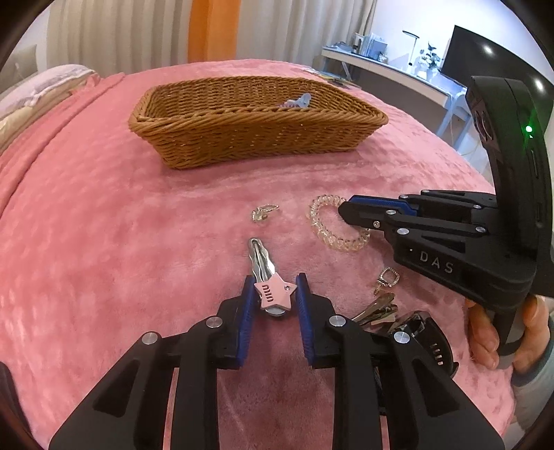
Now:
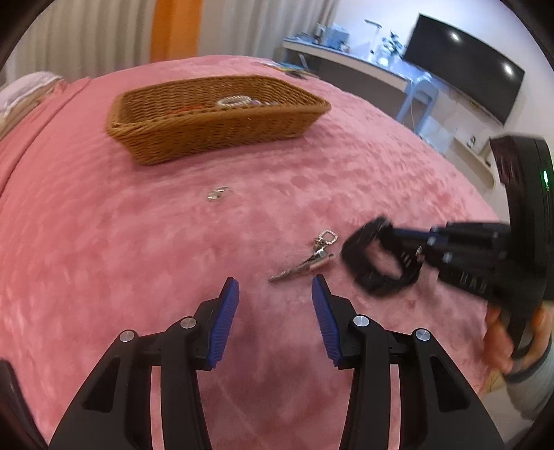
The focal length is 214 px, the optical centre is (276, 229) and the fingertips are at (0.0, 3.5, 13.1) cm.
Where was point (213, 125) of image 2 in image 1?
[259, 128]
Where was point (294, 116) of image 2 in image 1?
[350, 126]
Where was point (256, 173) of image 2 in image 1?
[308, 190]
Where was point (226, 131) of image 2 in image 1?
[274, 137]
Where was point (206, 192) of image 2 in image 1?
[248, 210]
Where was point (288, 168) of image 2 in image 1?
[344, 186]
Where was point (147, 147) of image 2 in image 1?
[178, 148]
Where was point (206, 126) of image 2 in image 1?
[250, 129]
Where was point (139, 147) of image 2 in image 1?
[168, 147]
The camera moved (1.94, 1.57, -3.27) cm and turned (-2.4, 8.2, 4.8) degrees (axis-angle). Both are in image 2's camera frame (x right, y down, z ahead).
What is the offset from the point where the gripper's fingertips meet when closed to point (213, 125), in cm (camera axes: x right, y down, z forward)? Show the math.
In image 1: (259, 128)
Lens distortion: too large to triangulate
Depth by eye: about 19.8 cm
Right of the camera: about -6.7 cm
Down from the camera: about -10.9 cm
Offset = (right, down, depth) - fingertips = (-6.7, -10.9, 19.8) - (0.0, 3.5, 13.1) = (-6.7, -14.4, 6.7) cm
Between the fingers? no
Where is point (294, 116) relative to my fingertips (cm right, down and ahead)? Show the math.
In image 1: (350, 126)
Lens distortion: too large to triangulate
Depth by eye: about 24.1 cm
Right of the camera: about 2.2 cm
Down from the camera: about -14.2 cm
Offset = (right, down, depth) - fingertips = (2.2, -14.2, 24.1) - (0.0, 3.5, 13.1) = (2.2, -17.7, 11.0) cm
Between the fingers? no
